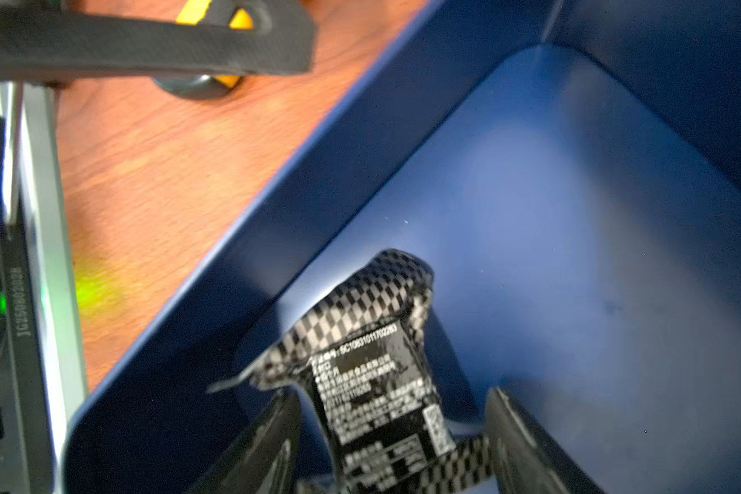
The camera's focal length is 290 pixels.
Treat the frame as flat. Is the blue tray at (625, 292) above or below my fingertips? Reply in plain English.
In the frame, the blue tray at (625, 292) is above the fingertips.

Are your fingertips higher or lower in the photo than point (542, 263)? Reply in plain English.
The fingertips are lower in the photo.

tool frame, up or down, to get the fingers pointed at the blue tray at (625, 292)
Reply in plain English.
In the tool frame, pointing straight at the blue tray at (625, 292) requires the gripper to move up.

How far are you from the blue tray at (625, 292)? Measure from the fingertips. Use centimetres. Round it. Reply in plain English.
Straight-line range from the fingertips to the blue tray: 8 cm.

